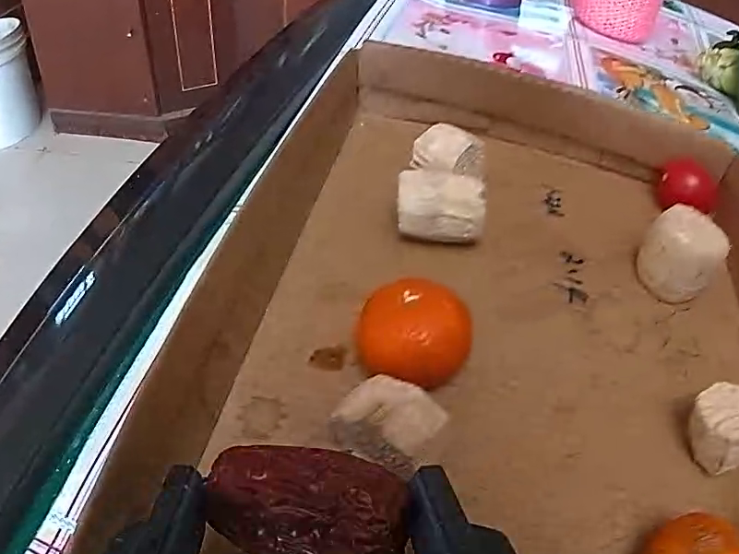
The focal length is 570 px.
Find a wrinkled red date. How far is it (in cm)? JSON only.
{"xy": [308, 511], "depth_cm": 10.5}
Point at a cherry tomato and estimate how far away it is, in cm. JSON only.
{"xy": [686, 183], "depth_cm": 21.5}
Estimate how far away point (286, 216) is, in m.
0.199
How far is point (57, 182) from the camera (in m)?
1.462
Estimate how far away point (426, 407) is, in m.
0.135
